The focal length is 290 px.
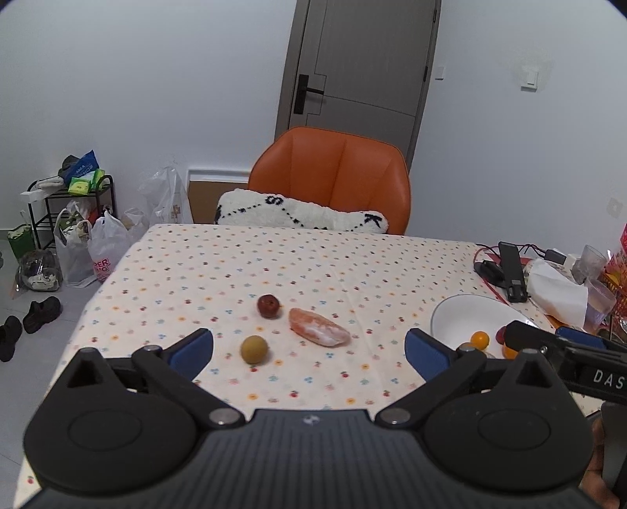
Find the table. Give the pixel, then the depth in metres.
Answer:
(274, 259), 0.443 metres

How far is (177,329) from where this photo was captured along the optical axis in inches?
11.29

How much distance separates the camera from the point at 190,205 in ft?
5.213

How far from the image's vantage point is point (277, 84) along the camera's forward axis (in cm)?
140.8

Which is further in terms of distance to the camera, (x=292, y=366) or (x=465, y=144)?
(x=465, y=144)

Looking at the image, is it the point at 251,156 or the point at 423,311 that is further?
the point at 251,156

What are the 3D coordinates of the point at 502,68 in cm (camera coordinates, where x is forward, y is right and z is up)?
(89.6, 88.2, 89.0)

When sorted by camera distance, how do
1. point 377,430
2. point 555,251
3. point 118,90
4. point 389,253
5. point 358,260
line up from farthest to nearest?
1. point 118,90
2. point 555,251
3. point 389,253
4. point 358,260
5. point 377,430

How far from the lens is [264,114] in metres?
1.489

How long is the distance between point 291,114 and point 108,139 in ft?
3.713

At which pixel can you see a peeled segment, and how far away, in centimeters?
(318,332), 29.9 centimeters

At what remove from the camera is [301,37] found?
126.0cm

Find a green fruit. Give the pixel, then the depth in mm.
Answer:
(254, 349), 262 mm

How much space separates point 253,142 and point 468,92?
1.233m

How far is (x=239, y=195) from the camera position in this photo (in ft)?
2.623

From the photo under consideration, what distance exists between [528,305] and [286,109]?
1515 mm

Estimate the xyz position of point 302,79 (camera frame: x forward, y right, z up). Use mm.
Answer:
(1403, -43, 1021)

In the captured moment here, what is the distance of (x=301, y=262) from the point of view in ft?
1.460

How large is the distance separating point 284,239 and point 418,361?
1.313 feet

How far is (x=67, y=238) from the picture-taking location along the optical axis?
1129 mm
